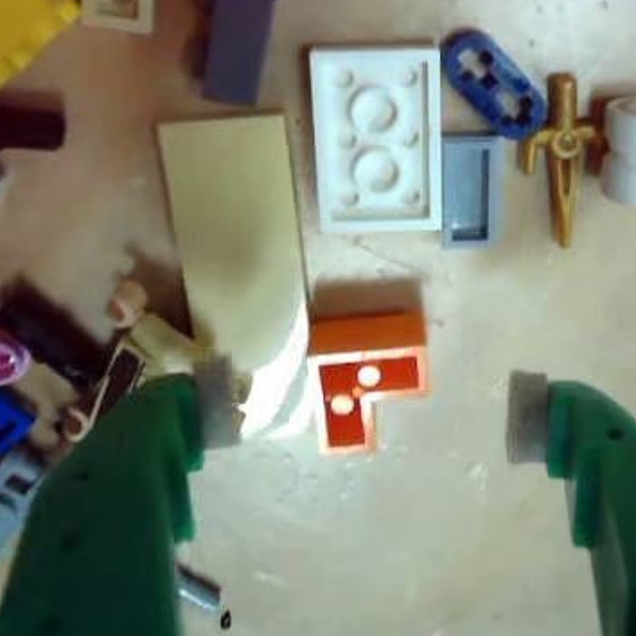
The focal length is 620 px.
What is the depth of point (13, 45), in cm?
12.6
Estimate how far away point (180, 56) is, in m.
0.144
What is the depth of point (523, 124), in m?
0.155
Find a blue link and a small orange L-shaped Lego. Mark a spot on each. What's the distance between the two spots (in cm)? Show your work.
Blue link: at (496, 85), depth: about 15.2 cm
Small orange L-shaped Lego: at (362, 374), depth: about 16.5 cm
Offset in the image plane: about 8.1 cm
Depth offset = 16.5 - 15.2 = 1.3 cm
Distance = sqrt(offset in the image plane^2 + depth offset^2) = sqrt(8.1^2 + 1.3^2) = 8.2 cm
